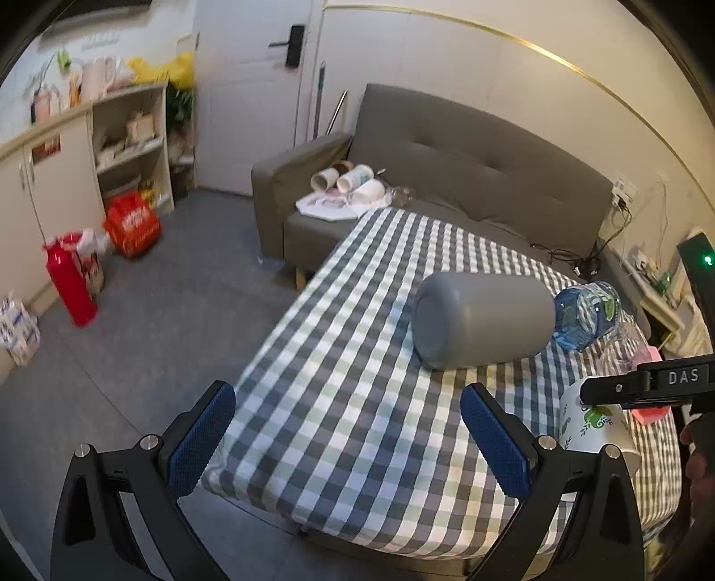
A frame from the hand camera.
Operator: Does the camera see point (x=243, y=194) from a shorter distance than the grey sofa at (x=469, y=166)?
Robot: no
Operator: Estimate the distance from the camera to point (x=333, y=444). I need it in mm.
Robot: 144 millimetres
Operator: Does the camera see point (x=256, y=482) at a greater distance than the grey cup at (x=483, y=320)?
Robot: no
Operator: What's the camera's distance to point (x=454, y=127) (mm)?
Robot: 853 millimetres
Operator: In this picture, how far from the camera is point (x=288, y=427) (mm)?
Robot: 148 millimetres
Operator: what depth is point (x=535, y=220) at
I need it in mm.
Robot: 896 millimetres
Operator: What depth would a depth sensor at the camera report for point (x=457, y=397) (mm)?
Robot: 178 millimetres
